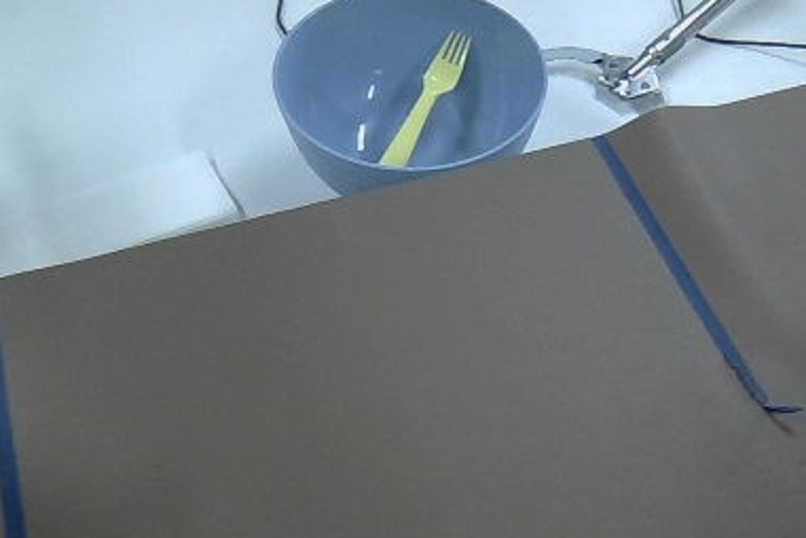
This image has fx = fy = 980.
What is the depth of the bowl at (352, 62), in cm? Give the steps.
Actual span ≈ 19.4 cm
Edges: (281, 110), (538, 49)
Span in the image = √((538 - 281)² + (110 - 49)²) = 264 px
Depth = focal length · actual span / span in the image = 980 · 19.4 / 264 = 72.0 cm
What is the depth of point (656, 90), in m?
0.842
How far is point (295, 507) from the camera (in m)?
0.513
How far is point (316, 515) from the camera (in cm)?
51.1
